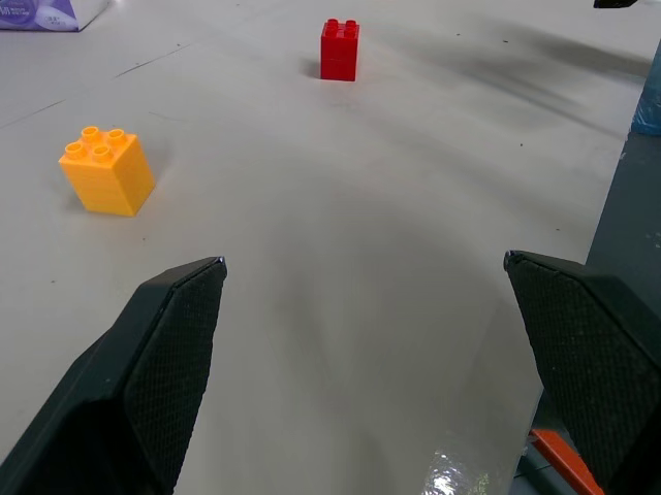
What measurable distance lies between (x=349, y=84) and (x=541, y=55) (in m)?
0.197

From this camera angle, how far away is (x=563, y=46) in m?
0.397

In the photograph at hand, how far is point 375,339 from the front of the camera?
18.4 centimetres

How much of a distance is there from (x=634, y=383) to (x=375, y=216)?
0.181 metres

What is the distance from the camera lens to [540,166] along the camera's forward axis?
0.274 metres

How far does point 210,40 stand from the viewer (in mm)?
386

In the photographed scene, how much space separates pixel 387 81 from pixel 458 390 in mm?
261

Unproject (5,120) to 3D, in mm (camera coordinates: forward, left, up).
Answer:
(286, 232, 92)

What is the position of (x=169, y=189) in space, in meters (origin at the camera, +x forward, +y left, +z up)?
(0.245, 0.097, 0.036)

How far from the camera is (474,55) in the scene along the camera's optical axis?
37.6cm

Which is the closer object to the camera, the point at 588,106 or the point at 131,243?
the point at 131,243

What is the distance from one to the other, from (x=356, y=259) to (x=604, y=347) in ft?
0.497

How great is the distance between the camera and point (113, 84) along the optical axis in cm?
32.8

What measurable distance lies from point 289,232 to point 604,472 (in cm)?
17.9

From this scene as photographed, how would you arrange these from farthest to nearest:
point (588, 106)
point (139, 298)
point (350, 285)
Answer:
point (588, 106), point (350, 285), point (139, 298)

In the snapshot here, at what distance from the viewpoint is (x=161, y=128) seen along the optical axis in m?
0.285

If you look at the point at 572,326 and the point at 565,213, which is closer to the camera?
the point at 572,326

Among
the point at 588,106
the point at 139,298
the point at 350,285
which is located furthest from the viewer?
the point at 588,106

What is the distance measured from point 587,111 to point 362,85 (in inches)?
7.20

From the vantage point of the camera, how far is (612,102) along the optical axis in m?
0.334

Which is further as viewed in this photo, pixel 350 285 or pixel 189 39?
pixel 189 39

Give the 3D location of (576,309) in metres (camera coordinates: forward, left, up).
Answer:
(0.074, -0.045, -0.011)

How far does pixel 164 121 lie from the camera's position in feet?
0.954
